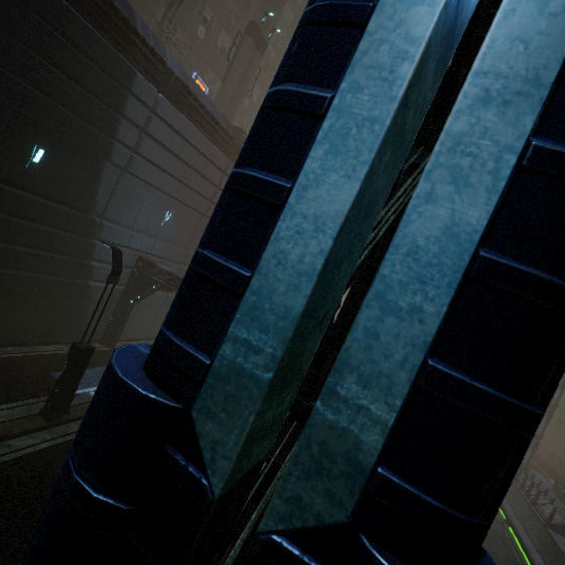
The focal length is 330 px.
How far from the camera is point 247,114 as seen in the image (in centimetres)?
3605

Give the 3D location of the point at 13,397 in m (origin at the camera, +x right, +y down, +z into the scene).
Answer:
(-8.46, 3.65, 10.66)

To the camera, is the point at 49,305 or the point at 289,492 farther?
the point at 49,305

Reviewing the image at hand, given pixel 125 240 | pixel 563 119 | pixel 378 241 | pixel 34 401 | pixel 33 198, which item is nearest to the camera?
pixel 563 119

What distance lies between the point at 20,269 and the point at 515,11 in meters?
15.5

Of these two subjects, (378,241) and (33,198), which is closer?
(378,241)

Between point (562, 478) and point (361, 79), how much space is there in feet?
156

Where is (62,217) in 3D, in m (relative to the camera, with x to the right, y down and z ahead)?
(-8.41, -2.47, 12.90)

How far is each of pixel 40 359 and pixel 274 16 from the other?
26.6 metres

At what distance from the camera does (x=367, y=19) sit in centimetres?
82

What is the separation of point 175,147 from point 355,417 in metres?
17.6

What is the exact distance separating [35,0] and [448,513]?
14584mm

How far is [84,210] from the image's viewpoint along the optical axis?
14.0 metres

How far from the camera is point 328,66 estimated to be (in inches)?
33.3

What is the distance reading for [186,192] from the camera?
58.7 feet

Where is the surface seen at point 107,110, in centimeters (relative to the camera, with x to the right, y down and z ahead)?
(-659, -649, 1271)

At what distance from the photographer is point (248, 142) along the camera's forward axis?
3.08 feet

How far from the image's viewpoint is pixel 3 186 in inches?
432

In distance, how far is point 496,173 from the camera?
672 mm

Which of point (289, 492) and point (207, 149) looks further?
point (207, 149)

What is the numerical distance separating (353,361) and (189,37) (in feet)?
114

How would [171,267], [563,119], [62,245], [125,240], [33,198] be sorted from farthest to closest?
1. [171,267]
2. [125,240]
3. [62,245]
4. [33,198]
5. [563,119]

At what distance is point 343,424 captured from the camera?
2.32 feet
